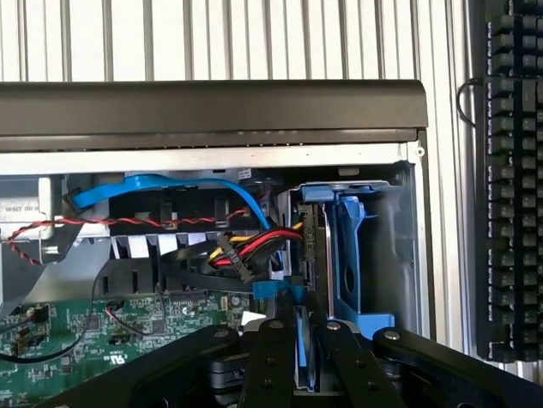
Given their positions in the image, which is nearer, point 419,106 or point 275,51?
point 419,106

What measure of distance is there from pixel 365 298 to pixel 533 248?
0.701 feet

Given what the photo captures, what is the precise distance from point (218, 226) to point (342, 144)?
0.346 feet

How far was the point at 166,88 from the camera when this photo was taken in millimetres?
172

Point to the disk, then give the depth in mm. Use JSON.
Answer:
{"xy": [314, 242], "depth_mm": 187}

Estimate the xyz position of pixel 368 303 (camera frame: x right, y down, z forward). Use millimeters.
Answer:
(74, 76, 257)

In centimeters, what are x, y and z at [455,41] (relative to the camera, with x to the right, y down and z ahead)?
(20.4, -18.0, 37.3)

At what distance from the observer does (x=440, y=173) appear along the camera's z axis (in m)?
0.368

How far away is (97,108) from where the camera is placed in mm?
167

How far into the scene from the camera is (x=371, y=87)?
184 mm

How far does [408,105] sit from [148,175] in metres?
0.144

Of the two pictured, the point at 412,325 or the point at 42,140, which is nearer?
the point at 42,140

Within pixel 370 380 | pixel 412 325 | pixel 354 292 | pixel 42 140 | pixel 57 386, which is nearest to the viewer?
pixel 370 380

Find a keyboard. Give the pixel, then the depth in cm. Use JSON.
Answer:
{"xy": [512, 169], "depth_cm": 33.6}

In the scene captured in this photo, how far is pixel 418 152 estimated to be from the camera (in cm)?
18.3

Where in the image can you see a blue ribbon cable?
(147,181)

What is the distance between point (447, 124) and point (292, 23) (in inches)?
7.94

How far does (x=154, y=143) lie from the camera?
6.69 inches

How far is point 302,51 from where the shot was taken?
0.360 metres

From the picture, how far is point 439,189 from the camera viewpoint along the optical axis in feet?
1.207
